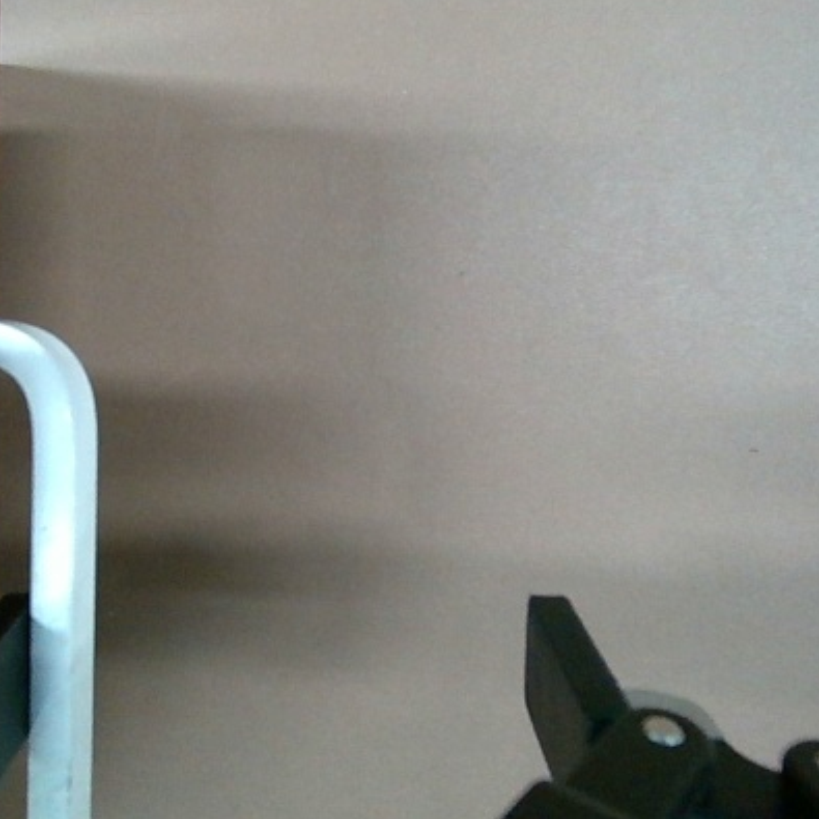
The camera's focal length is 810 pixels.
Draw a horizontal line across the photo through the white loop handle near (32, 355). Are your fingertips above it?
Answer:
no
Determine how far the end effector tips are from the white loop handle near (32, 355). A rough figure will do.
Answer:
approximately 3 in
